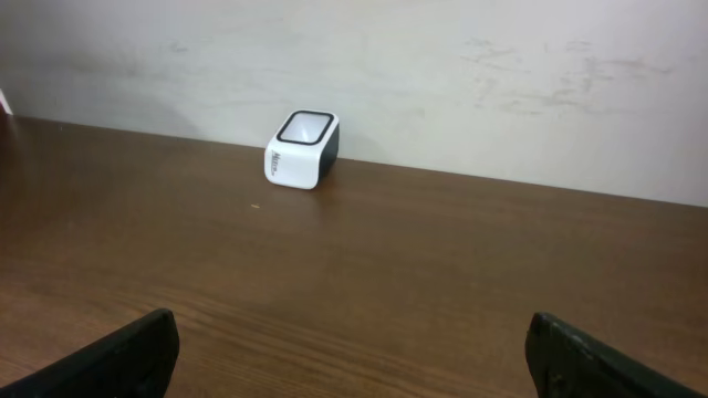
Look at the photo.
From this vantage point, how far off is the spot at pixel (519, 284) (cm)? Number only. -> 37.0
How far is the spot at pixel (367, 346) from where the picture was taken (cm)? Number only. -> 29.8
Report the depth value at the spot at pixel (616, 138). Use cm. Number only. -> 51.5
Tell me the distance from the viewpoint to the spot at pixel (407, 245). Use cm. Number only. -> 42.7
